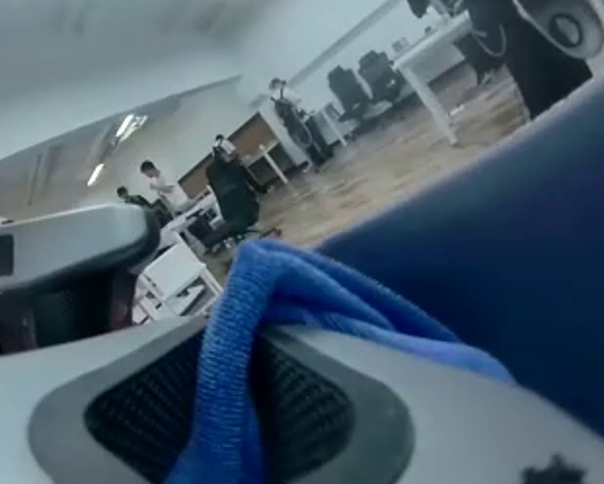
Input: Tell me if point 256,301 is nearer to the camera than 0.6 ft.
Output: Yep.
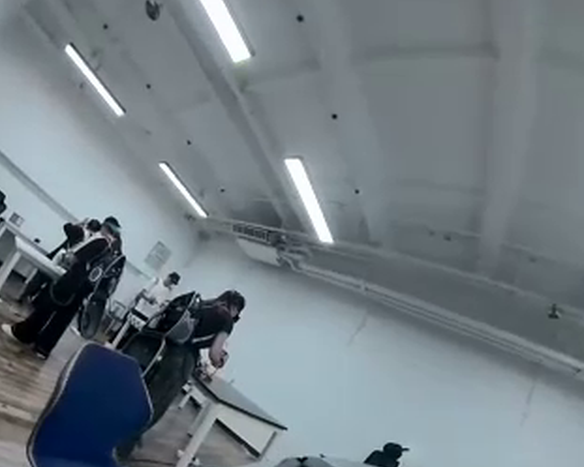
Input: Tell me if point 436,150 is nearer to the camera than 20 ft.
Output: Yep.
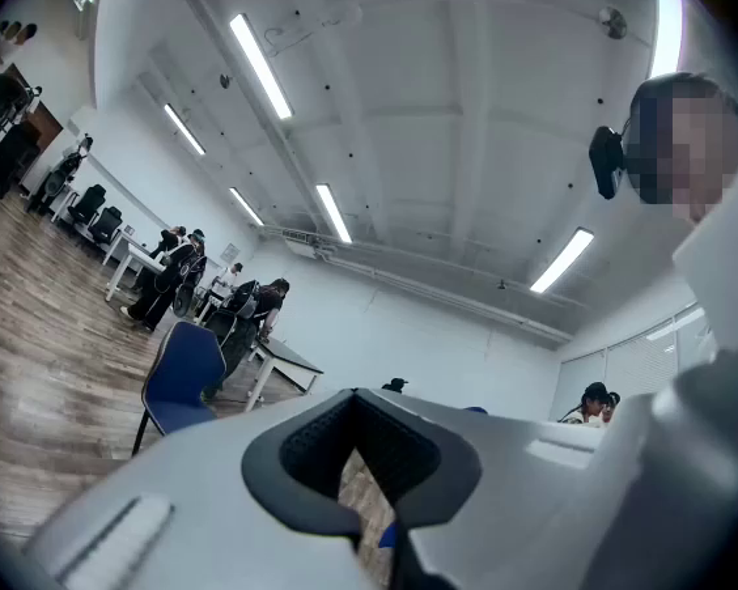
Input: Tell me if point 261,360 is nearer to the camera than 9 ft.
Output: Nope.
